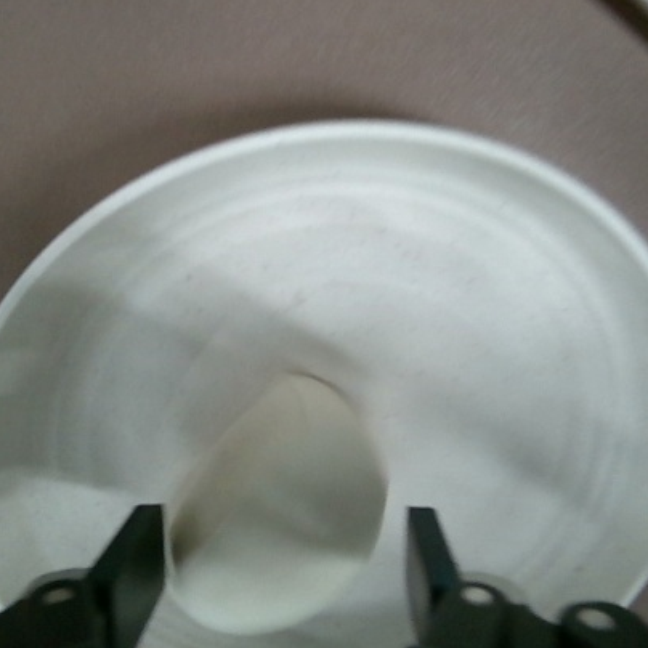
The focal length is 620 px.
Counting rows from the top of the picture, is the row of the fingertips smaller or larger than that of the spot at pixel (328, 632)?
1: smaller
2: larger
1: smaller
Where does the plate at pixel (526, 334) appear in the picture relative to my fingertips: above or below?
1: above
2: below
1: above
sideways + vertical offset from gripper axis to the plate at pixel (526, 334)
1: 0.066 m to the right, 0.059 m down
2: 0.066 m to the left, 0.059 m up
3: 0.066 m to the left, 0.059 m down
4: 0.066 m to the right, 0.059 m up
4: 0.066 m to the right, 0.059 m up
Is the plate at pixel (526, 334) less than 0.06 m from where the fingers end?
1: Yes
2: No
2: No
